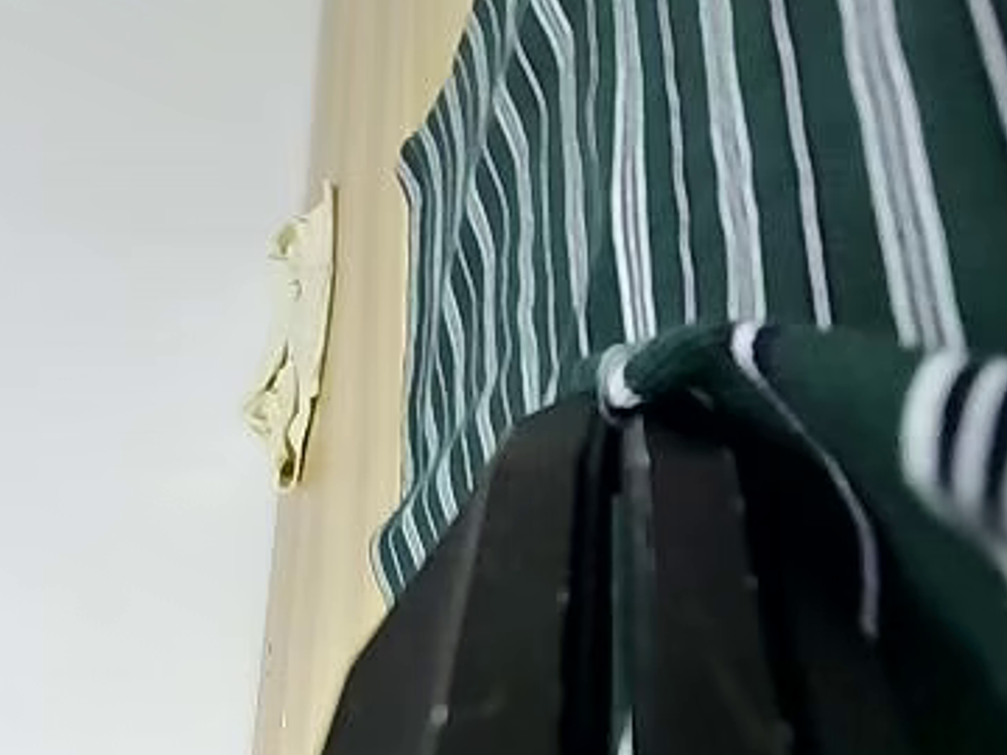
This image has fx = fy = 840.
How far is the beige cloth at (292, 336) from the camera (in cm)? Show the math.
True span ≈ 20.6 cm
Endpoints: (273, 461), (312, 210)
Span in the image = √((312 − 273)² + (461 − 210)²) = 254 px
Depth = focal length × true span ÷ span in the image = 840 × 20.6 ÷ 254 = 68.1 cm
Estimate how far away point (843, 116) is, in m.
0.11
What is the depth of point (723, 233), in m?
0.13
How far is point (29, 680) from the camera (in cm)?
57.5
